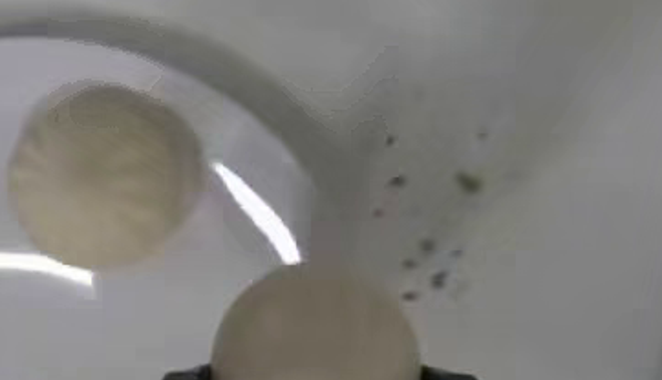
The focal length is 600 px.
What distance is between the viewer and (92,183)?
32.1 centimetres

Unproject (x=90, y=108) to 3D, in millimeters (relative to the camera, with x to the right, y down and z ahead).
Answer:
(-127, -43, 311)

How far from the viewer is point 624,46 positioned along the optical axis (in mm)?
400

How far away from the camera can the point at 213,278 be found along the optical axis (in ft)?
1.112

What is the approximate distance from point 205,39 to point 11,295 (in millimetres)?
180

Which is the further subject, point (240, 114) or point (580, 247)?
point (580, 247)

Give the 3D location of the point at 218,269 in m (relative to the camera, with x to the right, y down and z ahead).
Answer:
(-0.065, 0.046, 0.339)

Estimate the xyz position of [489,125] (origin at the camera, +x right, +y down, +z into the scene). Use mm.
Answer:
(97, -39, 382)

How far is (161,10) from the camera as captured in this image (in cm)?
33.5

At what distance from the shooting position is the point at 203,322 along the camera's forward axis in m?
0.341

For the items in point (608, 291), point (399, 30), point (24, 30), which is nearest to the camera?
point (24, 30)

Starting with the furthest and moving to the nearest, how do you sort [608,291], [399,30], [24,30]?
[608,291] > [399,30] > [24,30]

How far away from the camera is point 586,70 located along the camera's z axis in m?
0.395

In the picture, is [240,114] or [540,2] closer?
[240,114]

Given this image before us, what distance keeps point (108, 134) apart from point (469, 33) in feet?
0.722

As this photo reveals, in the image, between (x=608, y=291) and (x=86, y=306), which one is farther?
(x=608, y=291)

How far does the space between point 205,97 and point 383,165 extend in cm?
11.2

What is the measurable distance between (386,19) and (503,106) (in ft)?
0.298

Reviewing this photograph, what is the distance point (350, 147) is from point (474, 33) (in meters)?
0.103

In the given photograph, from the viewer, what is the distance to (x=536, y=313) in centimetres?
39.3

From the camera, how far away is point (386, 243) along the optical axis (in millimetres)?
370

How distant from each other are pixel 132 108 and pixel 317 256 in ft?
0.444

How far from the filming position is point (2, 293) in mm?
315
